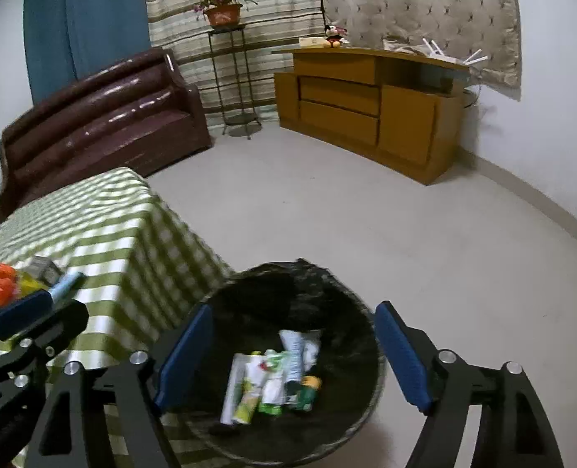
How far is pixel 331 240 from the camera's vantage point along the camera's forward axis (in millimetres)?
992

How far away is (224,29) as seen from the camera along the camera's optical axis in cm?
139.9

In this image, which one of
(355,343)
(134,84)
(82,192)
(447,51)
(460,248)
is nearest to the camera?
(355,343)

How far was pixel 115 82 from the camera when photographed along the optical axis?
1.540 m

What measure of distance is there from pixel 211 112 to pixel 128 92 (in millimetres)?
792

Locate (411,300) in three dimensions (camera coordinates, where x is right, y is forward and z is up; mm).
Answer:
(399, 745, -213)

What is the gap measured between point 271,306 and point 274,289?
0.029m

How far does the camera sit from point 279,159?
1.562 m

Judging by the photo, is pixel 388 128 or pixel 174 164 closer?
pixel 388 128

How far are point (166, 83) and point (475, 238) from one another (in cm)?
246.9

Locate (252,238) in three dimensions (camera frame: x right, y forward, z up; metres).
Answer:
(-0.146, 1.045, -0.020)

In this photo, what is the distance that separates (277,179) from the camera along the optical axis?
4.525 ft

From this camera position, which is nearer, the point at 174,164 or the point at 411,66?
the point at 411,66

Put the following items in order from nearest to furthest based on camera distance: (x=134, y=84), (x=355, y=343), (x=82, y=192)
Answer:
(x=355, y=343), (x=82, y=192), (x=134, y=84)

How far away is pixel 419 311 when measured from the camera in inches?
27.90

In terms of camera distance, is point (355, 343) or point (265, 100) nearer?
point (355, 343)

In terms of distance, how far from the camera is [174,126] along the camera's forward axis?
1.586 m

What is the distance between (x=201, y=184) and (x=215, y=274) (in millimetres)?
1224

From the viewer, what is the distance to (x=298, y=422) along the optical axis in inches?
8.95

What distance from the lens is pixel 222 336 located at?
29.3 centimetres

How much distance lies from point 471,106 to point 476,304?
3.975 ft

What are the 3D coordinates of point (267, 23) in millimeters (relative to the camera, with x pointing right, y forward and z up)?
(-185, 1600, 1759)

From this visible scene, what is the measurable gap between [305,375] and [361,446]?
40.2 centimetres
